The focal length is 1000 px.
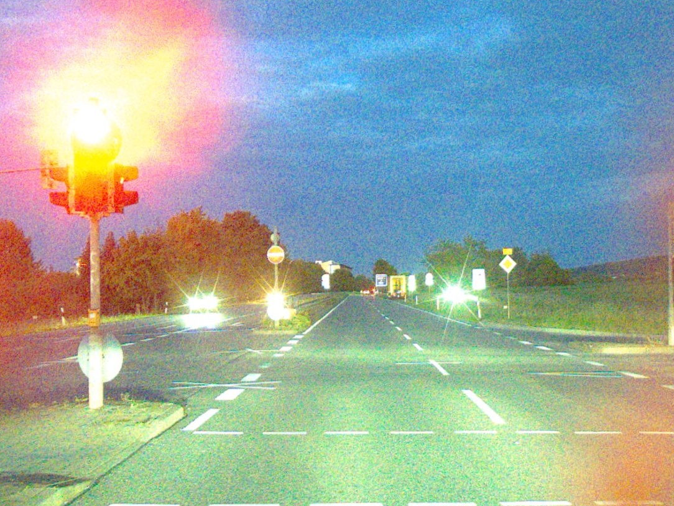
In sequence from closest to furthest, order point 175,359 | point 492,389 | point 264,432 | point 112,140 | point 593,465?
point 593,465, point 264,432, point 112,140, point 492,389, point 175,359

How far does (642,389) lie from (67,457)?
1014cm

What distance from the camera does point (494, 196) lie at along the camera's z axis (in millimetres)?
47002

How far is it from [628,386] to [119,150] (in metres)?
9.28

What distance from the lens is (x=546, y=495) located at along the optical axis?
7483 millimetres

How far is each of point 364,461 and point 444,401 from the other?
4.96 meters

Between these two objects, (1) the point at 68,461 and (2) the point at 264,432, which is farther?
(2) the point at 264,432

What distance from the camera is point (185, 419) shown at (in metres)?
12.0

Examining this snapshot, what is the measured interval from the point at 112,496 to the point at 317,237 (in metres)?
29.4

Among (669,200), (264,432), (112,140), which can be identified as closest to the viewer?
(264,432)

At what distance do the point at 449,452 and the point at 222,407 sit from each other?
186 inches

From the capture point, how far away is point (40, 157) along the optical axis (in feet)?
122

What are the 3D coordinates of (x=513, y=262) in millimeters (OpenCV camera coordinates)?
(8291, 430, 46854)

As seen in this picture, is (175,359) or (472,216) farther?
(472,216)

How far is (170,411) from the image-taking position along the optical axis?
11.8m

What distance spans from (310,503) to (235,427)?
13.5 ft

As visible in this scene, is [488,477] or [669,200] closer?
[488,477]

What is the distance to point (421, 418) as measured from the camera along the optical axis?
39.8 ft

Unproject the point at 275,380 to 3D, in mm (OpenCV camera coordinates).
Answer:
(-1083, 2120, 17492)

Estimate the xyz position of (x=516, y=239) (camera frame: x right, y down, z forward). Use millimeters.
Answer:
(8424, -594, 46854)

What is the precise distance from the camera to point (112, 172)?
11.9 metres

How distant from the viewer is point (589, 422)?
1181cm

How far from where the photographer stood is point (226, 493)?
7.72 meters
